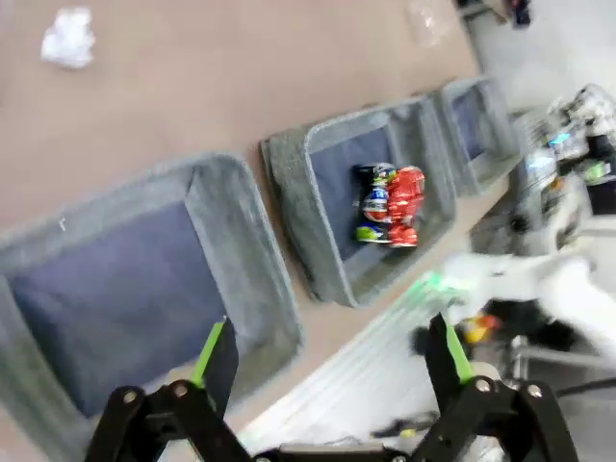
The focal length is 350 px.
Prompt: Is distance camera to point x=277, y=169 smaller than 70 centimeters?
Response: Yes.

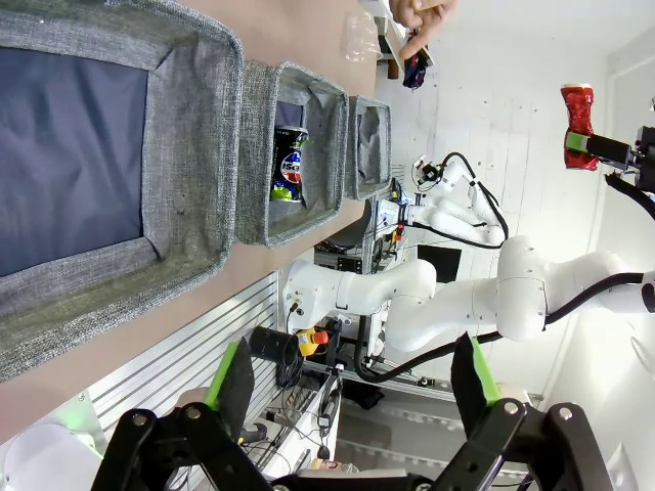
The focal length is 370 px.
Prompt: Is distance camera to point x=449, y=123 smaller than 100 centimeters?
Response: No.

